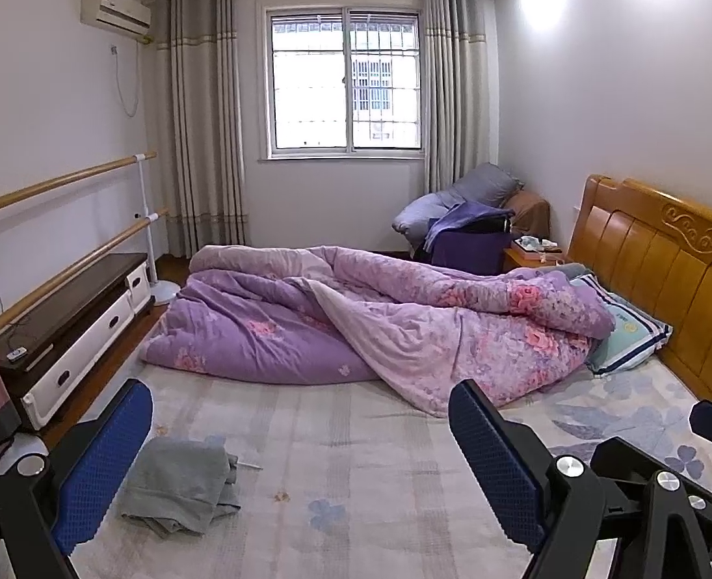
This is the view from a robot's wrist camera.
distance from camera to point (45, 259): 1.8 m
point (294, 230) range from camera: 3.5 m
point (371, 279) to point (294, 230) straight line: 2.0 m
